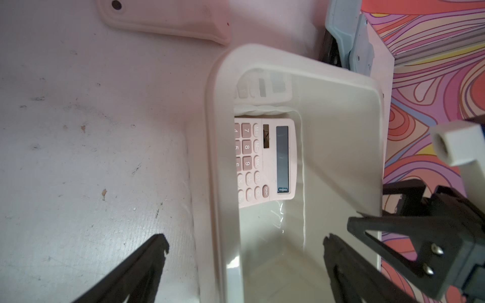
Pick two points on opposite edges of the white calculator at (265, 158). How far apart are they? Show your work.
Actual size ≈ 11.3 cm
Endpoints: (264, 118), (268, 201)
Apparent size = √((268 - 264)² + (201 - 118)²) = 83 px
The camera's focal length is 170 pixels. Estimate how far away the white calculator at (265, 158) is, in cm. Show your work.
Distance = focal length × actual size / apparent size = 170 × 11.3 / 83 = 23.1 cm
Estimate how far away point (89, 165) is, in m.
0.163
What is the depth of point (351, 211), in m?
0.224
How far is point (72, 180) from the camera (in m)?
0.157
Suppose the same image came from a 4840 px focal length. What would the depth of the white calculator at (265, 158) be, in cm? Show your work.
Distance = focal length × actual size / apparent size = 4840 × 11.3 / 83 = 658.9 cm
